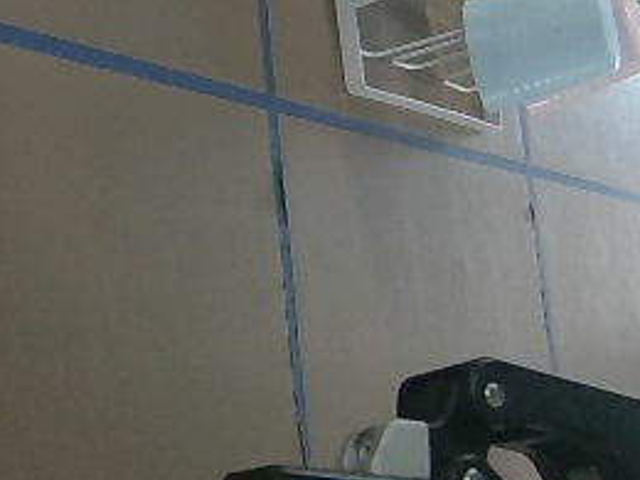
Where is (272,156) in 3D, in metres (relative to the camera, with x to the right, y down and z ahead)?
(-0.029, -0.050, 0.692)

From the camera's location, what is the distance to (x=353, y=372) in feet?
2.42

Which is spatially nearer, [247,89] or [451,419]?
[451,419]

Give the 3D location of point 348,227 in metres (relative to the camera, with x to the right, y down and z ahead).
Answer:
(0.018, -0.008, 0.758)

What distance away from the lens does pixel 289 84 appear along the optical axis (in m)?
0.72

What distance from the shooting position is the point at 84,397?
0.52m

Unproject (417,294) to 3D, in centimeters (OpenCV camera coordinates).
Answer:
(6.7, 3.8, 82.8)

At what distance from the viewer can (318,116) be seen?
74.8 centimetres

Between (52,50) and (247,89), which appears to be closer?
(52,50)

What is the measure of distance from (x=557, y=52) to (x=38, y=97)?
39.5 cm

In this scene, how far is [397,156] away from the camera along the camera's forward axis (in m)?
0.83

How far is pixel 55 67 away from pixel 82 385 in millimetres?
153

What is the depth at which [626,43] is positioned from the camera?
31.01 inches

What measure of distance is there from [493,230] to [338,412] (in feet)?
0.98

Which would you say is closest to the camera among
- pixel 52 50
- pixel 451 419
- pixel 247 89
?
pixel 451 419

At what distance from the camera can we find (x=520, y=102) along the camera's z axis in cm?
81.0

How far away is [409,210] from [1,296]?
1.332 ft

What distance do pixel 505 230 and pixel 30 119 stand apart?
0.54 meters

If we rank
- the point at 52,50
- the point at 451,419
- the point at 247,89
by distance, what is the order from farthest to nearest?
1. the point at 247,89
2. the point at 52,50
3. the point at 451,419

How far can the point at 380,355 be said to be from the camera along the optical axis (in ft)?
2.53

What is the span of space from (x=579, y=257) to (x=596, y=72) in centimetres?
37.1

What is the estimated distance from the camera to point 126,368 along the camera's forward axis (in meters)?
0.55
